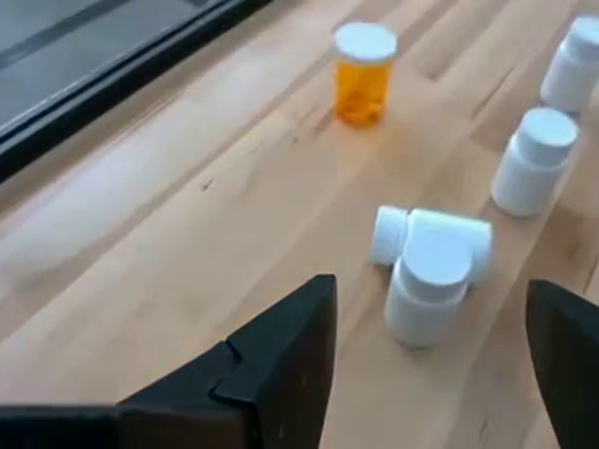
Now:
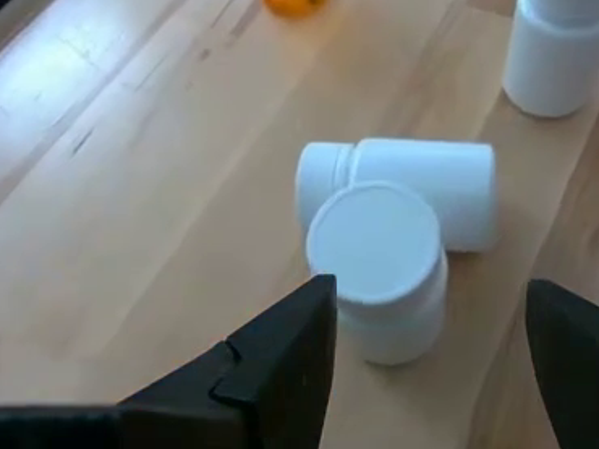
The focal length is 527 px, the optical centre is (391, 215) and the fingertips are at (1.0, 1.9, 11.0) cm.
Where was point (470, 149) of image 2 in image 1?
[479, 224]
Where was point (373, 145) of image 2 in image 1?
[422, 212]
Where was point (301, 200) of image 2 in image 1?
[377, 238]
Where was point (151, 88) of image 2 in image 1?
[257, 156]
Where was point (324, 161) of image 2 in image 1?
[395, 217]
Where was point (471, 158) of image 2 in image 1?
[481, 229]
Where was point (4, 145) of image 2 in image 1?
[148, 179]
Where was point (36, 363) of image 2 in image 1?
[178, 322]
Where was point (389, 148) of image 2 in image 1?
[433, 216]
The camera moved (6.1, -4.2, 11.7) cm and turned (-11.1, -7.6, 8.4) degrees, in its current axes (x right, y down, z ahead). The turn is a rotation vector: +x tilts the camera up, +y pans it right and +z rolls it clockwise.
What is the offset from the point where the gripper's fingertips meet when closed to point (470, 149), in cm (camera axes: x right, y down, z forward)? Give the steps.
In image 1: (479, 224)
Lens distortion: small
With the camera's turn undone = (479, 224) rotated by (11.1, 7.6, -8.4) degrees = (548, 101)
Parallax in x = 548 - 470 = 78 px
Pixels from centre = 548 - 391 = 157 px
Depth = (focal length · move right - pixels from centre · move ahead) / parallax = (527 · 6.1 - 157 · 11.7) / 78 = (3214.7 - 1836.9) / 78 = 1377.8 / 78 = 17.7 cm
Right of the camera = (x - centre x) · depth / focal length = (470 - 391) · 17.7 / 527 = 2.7 cm
Down from the camera = (y - centre y) · depth / focal length = (149 - 215) · 17.7 / 527 = -2.2 cm
From the fingertips = (right, down, depth) - fingertips = (2.7, -2.2, 17.7) - (1.0, 1.9, 11.0) = (1.7, -4.1, 6.7) cm
If I closed now, would that point be between the fingertips? no
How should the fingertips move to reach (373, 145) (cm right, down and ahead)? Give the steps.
In image 1: (422, 212)
Lens distortion: small
With the camera's turn undone = (422, 212) rotated by (11.1, 7.6, -8.4) degrees = (486, 98)
Parallax in x = 486 - 373 = 113 px
Pixels from centre = 486 - 391 = 95 px
Depth = (focal length · move right - pixels from centre · move ahead) / parallax = (527 · 6.1 - 95 · 11.7) / 113 = (3214.7 - 1111.5) / 113 = 2103.2 / 113 = 18.6 cm
Right of the camera = (x - centre x) · depth / focal length = (373 - 391) · 18.6 / 527 = -0.6 cm
Down from the camera = (y - centre y) · depth / focal length = (145 - 215) · 18.6 / 527 = -2.5 cm
From the fingertips = (right, down, depth) - fingertips = (-0.6, -2.5, 18.6) - (1.0, 1.9, 11.0) = (-1.6, -4.4, 7.6) cm
If I closed now, would that point be between the fingertips? no
